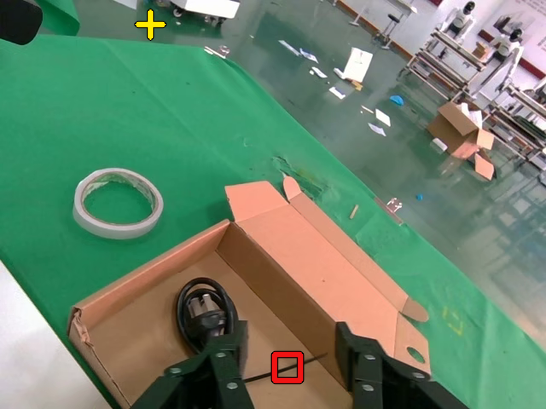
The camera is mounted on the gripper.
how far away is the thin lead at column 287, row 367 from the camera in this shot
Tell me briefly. Looks like 341 millimeters.
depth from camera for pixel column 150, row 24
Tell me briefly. Its depth is about 2350 millimeters.
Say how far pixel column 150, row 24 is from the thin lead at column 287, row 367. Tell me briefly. About 2638 millimeters, straight-line.
